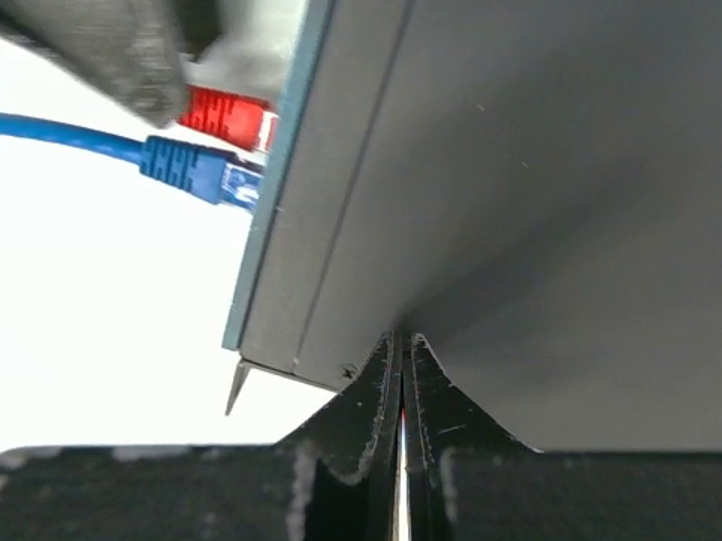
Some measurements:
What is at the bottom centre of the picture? The gripper's dark, pointed fingers
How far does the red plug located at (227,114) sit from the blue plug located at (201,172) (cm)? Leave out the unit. 2.2
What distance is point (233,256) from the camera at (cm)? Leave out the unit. 19.5
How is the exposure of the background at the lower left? It is overexposed and looks almost pure white.
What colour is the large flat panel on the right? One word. Grey
